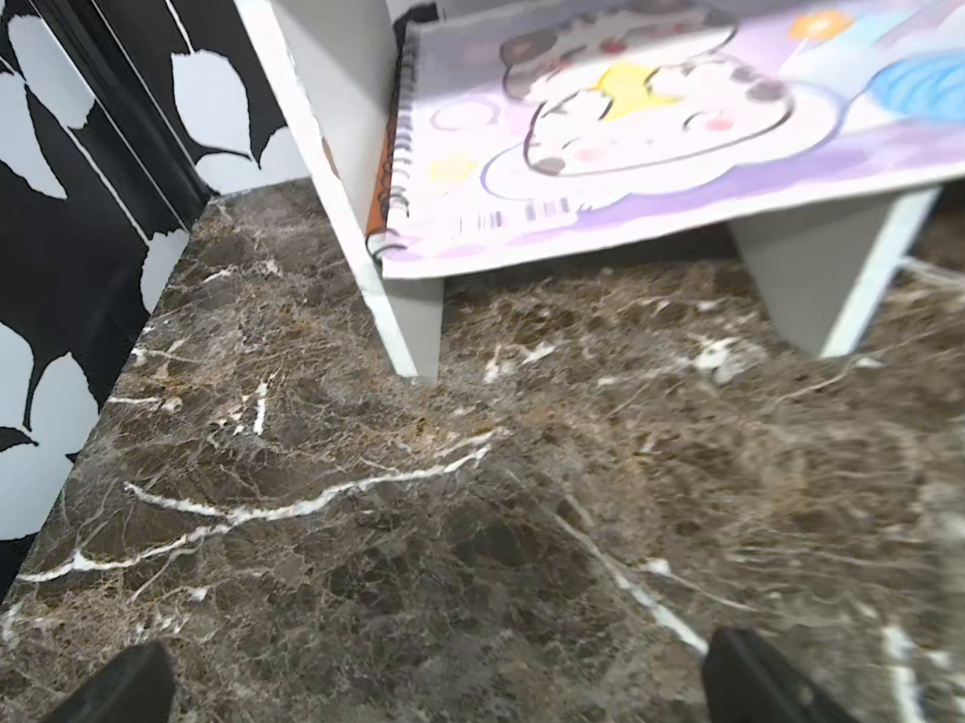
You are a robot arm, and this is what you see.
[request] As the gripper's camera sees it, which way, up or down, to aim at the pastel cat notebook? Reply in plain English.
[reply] Going by the hand-eye camera, the hand must shift toward the pastel cat notebook up.
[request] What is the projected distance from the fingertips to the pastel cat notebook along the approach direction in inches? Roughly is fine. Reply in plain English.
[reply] The gripper's remaining advance to be level with the pastel cat notebook is 6 inches.
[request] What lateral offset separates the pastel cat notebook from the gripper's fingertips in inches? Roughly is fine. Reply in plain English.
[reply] The sideways correction needed to align the end effector with the pastel cat notebook is 6 inches right.
